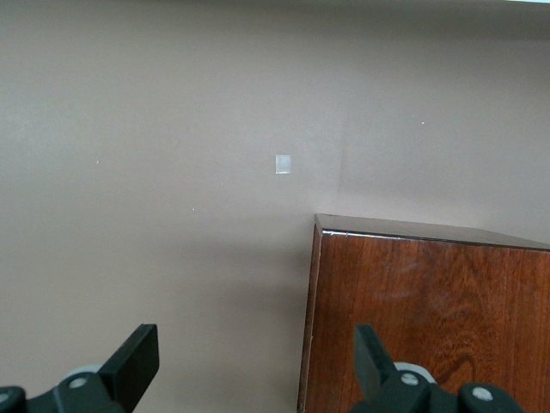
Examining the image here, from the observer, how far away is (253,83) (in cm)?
53.8

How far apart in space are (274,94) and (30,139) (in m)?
0.43

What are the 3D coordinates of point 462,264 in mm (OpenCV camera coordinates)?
(183, 54, 328)

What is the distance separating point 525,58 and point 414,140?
0.674 feet

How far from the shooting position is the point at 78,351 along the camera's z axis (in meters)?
0.59

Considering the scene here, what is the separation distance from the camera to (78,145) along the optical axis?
0.56 meters

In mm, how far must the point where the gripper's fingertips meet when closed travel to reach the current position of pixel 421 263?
227

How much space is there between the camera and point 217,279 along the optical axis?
561mm

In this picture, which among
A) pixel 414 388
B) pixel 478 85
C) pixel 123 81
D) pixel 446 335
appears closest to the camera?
pixel 414 388

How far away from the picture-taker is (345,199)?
540 mm

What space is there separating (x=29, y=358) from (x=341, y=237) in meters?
0.62

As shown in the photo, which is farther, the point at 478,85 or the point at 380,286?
the point at 478,85

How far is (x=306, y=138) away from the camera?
53.8cm

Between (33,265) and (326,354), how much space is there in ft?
1.77

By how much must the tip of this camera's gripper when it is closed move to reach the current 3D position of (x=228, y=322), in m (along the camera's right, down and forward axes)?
(-0.074, 0.127, 0.400)

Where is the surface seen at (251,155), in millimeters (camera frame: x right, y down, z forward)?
(-43, -90, 546)

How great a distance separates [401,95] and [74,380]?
54.6 cm

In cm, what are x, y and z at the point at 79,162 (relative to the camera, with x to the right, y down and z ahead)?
(-34.0, -8.2, 56.6)

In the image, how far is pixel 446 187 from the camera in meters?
0.53

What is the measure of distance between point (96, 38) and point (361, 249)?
548 mm

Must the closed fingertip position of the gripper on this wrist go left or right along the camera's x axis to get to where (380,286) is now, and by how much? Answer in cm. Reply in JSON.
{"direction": "right", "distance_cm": 11.4}

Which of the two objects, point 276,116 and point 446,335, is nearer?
point 446,335

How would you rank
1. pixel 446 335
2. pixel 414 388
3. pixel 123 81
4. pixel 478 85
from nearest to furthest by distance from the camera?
pixel 414 388
pixel 446 335
pixel 478 85
pixel 123 81

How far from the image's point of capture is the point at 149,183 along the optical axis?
1.839 feet

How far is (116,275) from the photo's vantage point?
22.58 inches

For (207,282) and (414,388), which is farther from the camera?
(207,282)

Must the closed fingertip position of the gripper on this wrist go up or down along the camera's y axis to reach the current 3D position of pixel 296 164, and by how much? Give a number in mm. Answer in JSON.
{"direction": "up", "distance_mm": 136}
